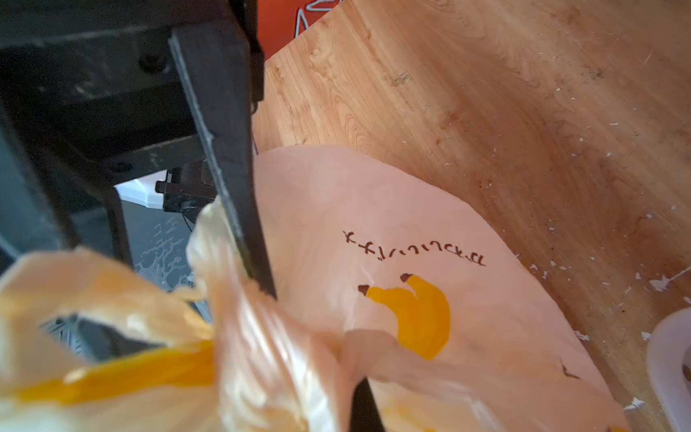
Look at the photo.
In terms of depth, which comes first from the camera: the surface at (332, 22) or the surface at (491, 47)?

surface at (491, 47)

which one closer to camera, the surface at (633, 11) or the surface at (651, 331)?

surface at (651, 331)

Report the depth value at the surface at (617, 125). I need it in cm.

29

